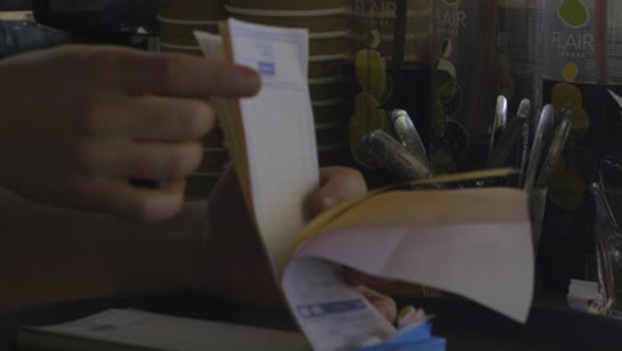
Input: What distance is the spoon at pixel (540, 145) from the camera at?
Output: About 1.47 meters
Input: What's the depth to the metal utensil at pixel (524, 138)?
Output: About 1.50 meters
